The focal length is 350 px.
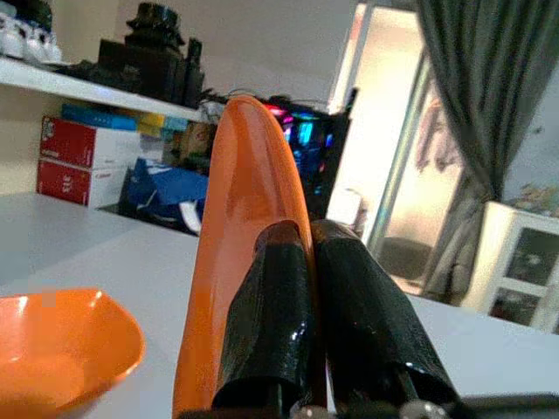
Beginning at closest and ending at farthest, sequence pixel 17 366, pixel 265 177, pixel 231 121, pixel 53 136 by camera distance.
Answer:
pixel 265 177 → pixel 231 121 → pixel 17 366 → pixel 53 136

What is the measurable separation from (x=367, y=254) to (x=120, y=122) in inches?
39.78

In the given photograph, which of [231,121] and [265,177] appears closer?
[265,177]

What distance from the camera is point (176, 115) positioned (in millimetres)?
1104

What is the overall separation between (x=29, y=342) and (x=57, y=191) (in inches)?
25.79

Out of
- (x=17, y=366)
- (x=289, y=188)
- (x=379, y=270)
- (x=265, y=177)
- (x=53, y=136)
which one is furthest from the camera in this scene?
(x=53, y=136)

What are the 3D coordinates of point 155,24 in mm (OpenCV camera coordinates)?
(-378, -553, 1078)

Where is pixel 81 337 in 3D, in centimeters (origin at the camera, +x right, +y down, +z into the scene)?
(-21.1, 14.0, 37.8)

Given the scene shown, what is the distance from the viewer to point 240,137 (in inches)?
6.48

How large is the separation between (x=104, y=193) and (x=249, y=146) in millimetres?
916

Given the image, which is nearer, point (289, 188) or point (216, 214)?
point (289, 188)

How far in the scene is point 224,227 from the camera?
18.7 centimetres

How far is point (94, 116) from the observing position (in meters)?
0.895

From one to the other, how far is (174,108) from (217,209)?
978mm

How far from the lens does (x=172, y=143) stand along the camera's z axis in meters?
1.186

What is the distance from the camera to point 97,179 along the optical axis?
3.003ft

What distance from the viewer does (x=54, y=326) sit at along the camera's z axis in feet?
1.251

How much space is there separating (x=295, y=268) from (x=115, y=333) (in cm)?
37.3

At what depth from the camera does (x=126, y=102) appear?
904 millimetres

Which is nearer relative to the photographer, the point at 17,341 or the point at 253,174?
the point at 253,174

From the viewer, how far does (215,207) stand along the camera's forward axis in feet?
0.651

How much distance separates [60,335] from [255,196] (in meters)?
0.349

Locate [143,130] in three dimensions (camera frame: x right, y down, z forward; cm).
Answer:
(-39.7, -22.2, 103.9)
